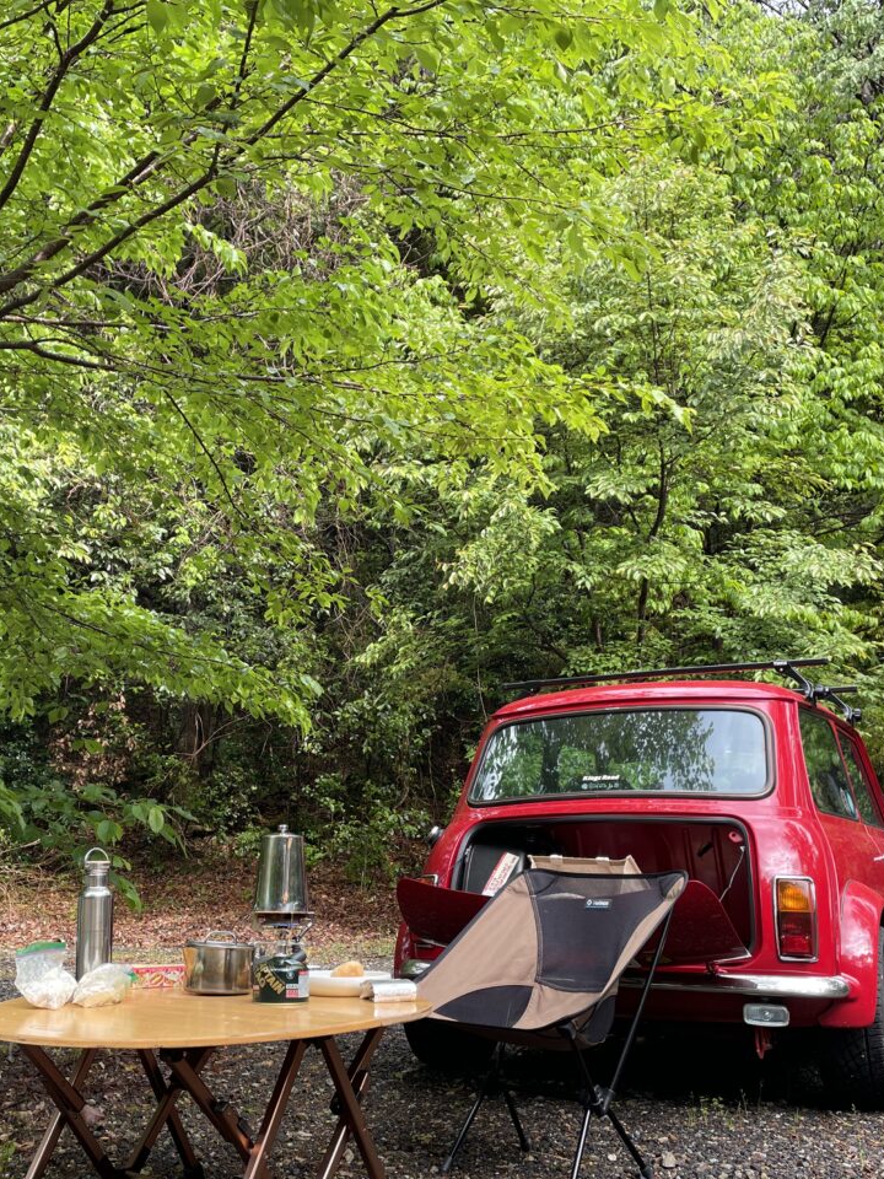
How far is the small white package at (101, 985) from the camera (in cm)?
306.2
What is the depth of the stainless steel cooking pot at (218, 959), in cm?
330.3
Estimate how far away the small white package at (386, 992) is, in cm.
325.2
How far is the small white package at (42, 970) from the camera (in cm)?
304.5
